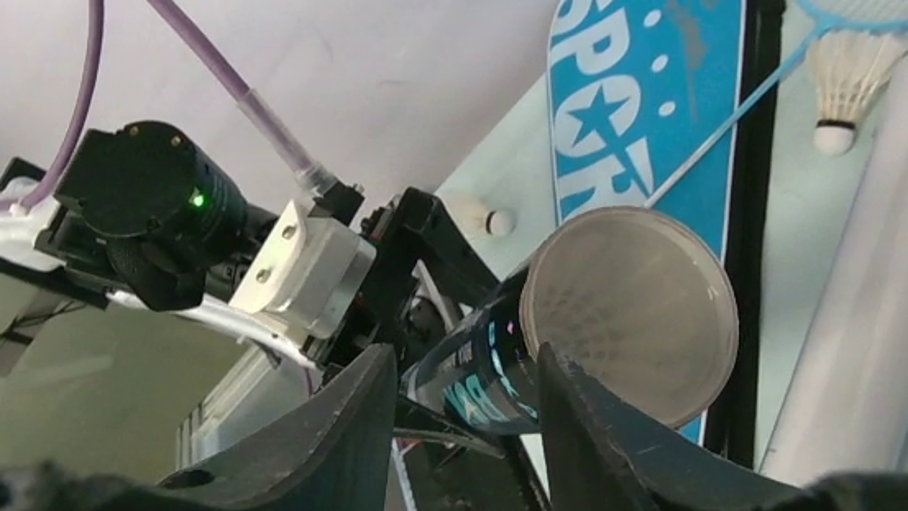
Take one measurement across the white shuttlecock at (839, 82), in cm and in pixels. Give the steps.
Real size ~ 5.4 cm
Endpoints: (806, 63), (871, 101)
Size in pixels = sqrt((871 - 806)**2 + (101 - 63)**2) = 75 px
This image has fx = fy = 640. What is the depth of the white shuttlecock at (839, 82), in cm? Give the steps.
Distance = focal length * real size / size in pixels = 640 * 5.4 / 75 = 46.1 cm
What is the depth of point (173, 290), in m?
0.319
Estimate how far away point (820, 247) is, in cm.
46.6
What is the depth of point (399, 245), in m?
0.315
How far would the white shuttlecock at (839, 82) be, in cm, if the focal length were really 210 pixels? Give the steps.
Distance = focal length * real size / size in pixels = 210 * 5.4 / 75 = 15.1 cm
